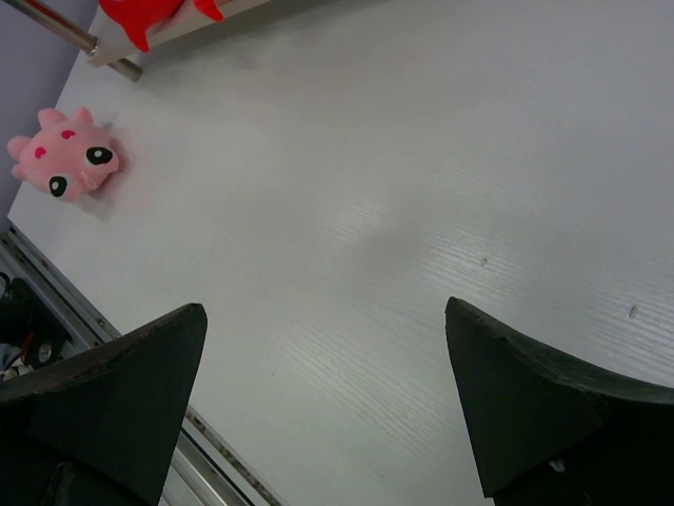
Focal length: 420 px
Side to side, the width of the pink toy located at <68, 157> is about 0.11 metres.
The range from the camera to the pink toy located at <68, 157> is 0.53 metres.
